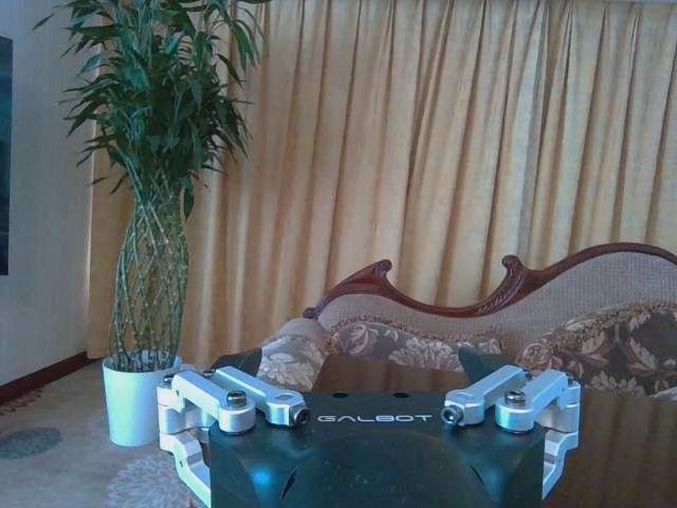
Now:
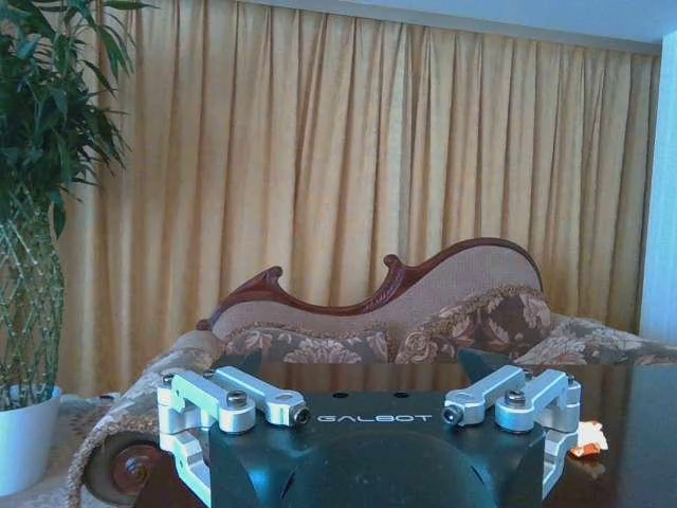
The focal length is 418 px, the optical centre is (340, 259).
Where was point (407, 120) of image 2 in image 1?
[538, 107]
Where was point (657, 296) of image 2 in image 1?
out of view
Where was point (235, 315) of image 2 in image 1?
[341, 307]
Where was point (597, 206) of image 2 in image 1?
out of view
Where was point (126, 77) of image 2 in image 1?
[253, 69]
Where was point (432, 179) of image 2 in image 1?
[562, 174]
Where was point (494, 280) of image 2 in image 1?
[638, 293]
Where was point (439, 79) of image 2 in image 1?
[580, 61]
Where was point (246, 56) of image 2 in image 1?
[367, 44]
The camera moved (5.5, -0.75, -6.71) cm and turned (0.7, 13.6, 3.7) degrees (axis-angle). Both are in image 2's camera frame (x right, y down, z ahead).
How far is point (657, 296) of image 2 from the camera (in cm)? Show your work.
In image 1: out of view, so can't triangulate
Estimated depth ~ 231.7 cm
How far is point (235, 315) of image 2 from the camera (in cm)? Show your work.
In image 1: (341, 307)
Lens distortion: small
Without the rotation = (341, 307) rotated by (-0.7, -13.6, -3.7) degrees = (243, 317)
Parallax in x = 243 - 235 = 8 px, too small to triangulate
Estimated depth ~ 188.0 cm
